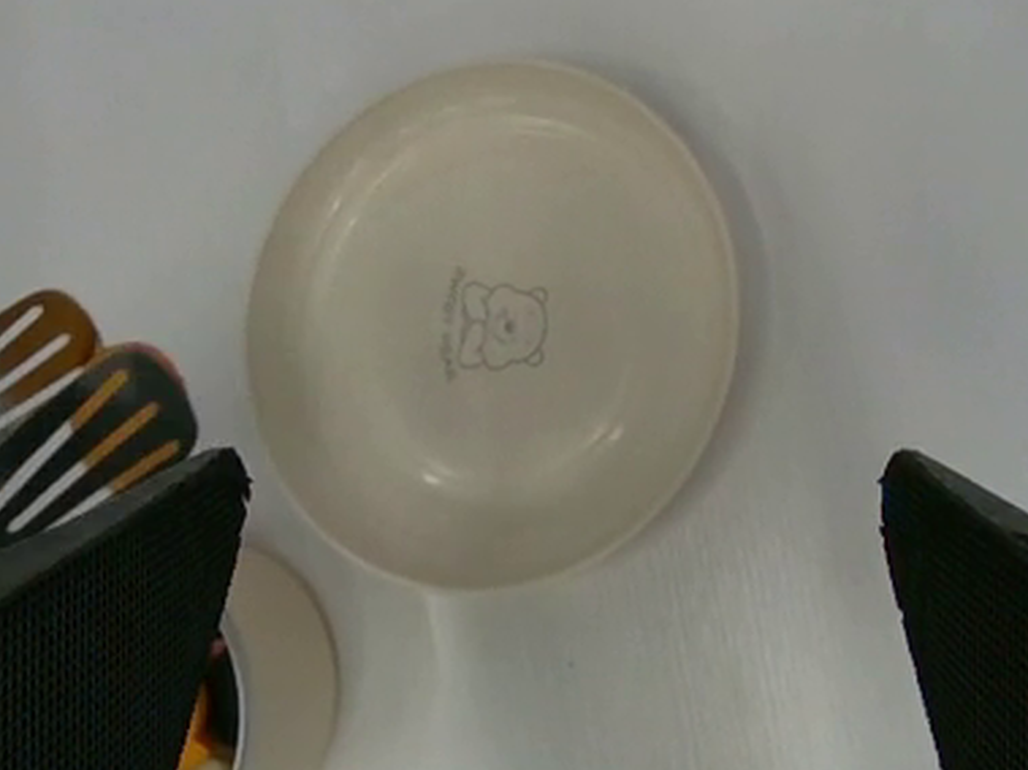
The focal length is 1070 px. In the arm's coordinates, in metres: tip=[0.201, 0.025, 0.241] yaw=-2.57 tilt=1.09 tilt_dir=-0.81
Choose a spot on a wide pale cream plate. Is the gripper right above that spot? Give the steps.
Wide pale cream plate: at (492, 307)
Spot straight below the gripper: (793, 496)
Gap right in the image: about -0.112 m
Gap up in the image: about 0.071 m
Image right, in the arm's axes = (cos(yaw), sin(yaw)) = (cos(-2.57), sin(-2.57)) = (-0.841, -0.541)
Image up, in the arm's axes = (-sin(yaw), cos(yaw)) = (0.541, -0.841)
Move = gap right * image right + gap up * image up = -0.112 * (-0.841, -0.541) + 0.071 * (0.541, -0.841) = (0.133, 0.001) m
New position = tip + move = (0.201, 0.025) + (0.133, 0.001) = (0.334, 0.026) m
Length of the move = sqrt(0.133^2 + 0.001^2) = 0.133 m
Lined up (within 0.02 m)? 0.133 >= 0.02, so no
